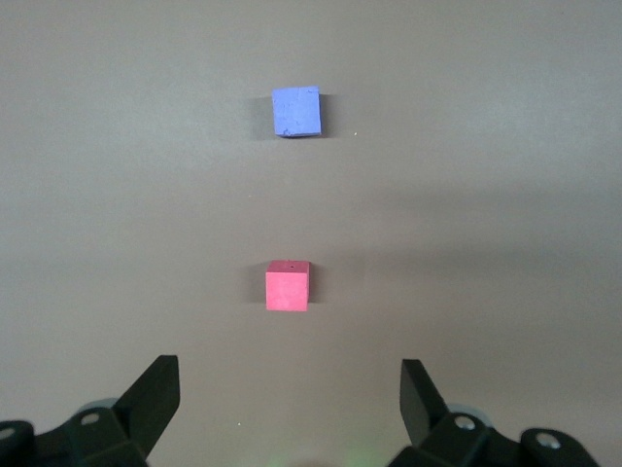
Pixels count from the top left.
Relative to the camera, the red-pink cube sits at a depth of 54.3 centimeters.
